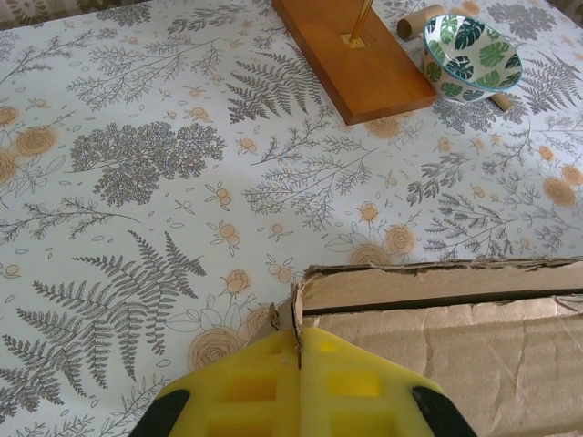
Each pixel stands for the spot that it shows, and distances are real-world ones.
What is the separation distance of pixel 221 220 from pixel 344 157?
0.142m

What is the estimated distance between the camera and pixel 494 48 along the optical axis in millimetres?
428

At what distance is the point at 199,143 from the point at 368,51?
234 millimetres

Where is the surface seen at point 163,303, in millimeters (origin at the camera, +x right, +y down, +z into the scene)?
(-98, 63, 264)

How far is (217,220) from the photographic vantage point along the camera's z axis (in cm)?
30.2

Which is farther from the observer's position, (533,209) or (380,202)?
(533,209)

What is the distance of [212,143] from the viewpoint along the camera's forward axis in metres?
0.337

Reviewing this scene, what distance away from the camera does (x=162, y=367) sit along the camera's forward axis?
0.244 meters

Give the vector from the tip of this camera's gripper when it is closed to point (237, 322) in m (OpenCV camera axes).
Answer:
(-0.045, 0.044, 0.174)

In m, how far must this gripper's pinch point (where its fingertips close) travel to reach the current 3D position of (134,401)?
0.195

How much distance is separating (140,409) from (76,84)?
0.296 m

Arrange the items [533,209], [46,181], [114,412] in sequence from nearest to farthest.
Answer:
[114,412] < [46,181] < [533,209]

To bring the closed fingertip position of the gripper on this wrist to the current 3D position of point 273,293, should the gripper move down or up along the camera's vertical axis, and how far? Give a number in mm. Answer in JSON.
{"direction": "down", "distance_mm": 25}

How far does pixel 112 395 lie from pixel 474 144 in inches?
16.68

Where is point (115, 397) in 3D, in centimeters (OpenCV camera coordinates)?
(-11.8, 11.7, 23.1)

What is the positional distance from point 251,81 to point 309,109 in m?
0.069

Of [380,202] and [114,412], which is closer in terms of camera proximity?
[114,412]

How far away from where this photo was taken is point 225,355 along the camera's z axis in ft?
0.839

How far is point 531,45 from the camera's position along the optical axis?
1.738ft

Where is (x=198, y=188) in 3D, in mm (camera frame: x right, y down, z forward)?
(-85, -27, 313)

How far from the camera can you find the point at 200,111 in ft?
1.152

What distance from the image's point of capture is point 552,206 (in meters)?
0.388

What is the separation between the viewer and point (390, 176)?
36.2 cm

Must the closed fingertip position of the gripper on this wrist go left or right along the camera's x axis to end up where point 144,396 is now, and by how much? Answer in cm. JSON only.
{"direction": "left", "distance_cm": 10.2}

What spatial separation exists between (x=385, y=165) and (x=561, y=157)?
0.241 metres

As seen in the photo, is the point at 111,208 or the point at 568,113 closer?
the point at 111,208

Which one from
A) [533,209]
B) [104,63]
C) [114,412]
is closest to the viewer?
[114,412]
